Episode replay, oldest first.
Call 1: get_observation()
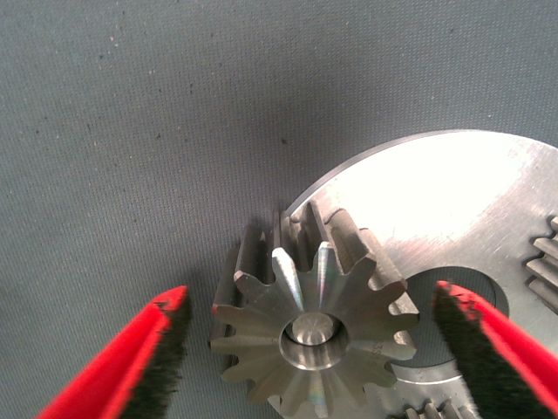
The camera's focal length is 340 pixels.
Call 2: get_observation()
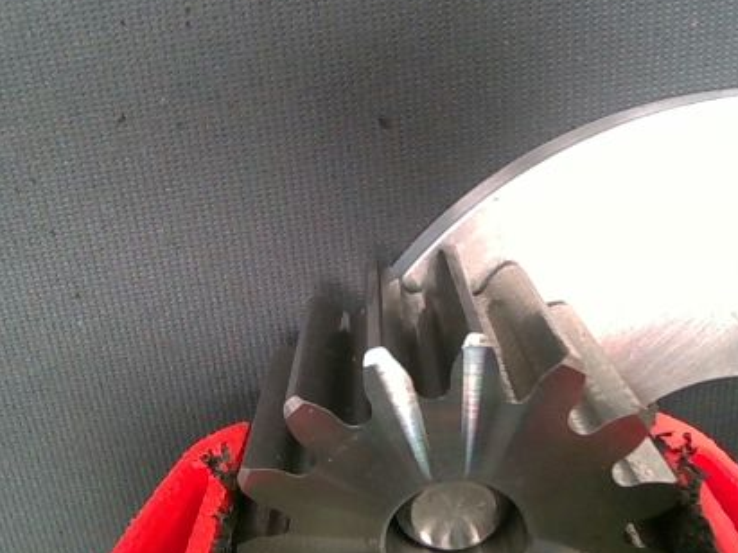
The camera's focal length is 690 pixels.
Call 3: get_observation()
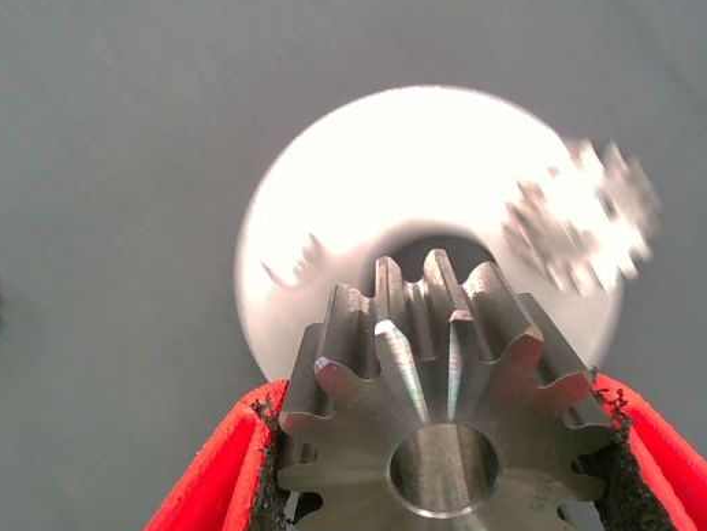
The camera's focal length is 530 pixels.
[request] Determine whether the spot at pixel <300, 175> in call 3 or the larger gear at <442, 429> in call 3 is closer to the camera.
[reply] The larger gear at <442, 429> in call 3 is in front.
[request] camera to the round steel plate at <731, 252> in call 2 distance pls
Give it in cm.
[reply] Somewhere near 9.7cm.
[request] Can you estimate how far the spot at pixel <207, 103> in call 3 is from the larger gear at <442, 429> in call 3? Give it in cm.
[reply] Roughly 13.9cm.
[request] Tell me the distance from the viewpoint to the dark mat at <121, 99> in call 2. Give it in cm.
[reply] I'd say 9.6cm.
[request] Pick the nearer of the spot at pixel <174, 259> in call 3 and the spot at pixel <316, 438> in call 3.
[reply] The spot at pixel <316, 438> in call 3 is closer.
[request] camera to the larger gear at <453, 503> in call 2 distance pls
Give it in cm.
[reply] 8.1cm, roughly.
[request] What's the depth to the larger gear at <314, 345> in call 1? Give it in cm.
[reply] Looks like 8.8cm.
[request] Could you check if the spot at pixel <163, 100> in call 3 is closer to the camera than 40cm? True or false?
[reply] True
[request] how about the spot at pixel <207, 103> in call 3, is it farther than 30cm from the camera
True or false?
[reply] False
